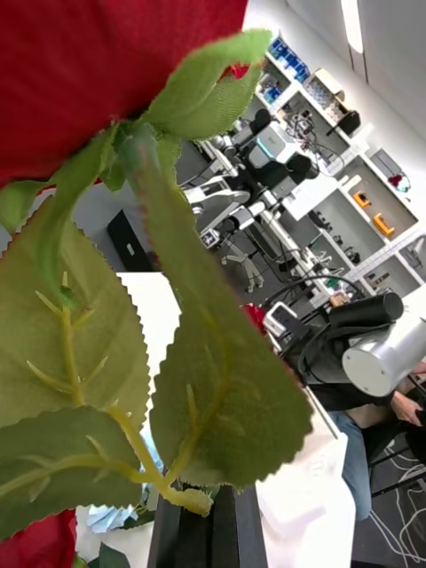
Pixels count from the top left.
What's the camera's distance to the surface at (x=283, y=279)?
4.09 meters
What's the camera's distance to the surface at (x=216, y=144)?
2.22 meters
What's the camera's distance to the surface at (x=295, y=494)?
0.64 meters
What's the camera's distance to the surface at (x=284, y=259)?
3.80 meters
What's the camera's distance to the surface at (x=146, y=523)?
0.42 meters
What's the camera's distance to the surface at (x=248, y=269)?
3.80 meters
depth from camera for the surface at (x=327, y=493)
0.57 meters
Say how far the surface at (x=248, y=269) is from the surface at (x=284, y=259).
0.41 meters
